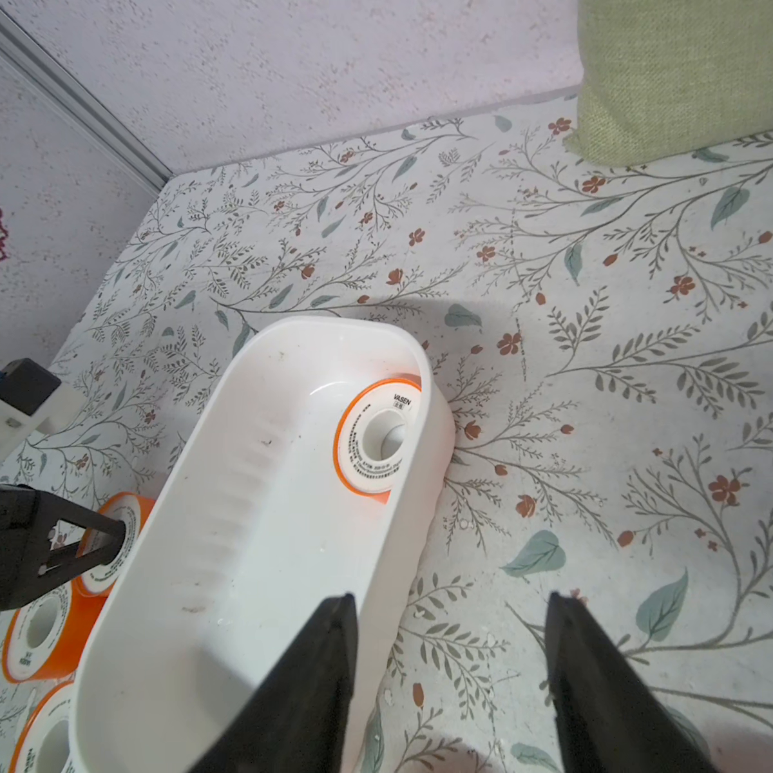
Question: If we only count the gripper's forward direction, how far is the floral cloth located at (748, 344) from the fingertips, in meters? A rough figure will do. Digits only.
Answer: 0.15

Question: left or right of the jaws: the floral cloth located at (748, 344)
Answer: right

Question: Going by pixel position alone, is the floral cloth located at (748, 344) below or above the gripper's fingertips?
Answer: above

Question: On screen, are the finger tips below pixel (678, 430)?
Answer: yes

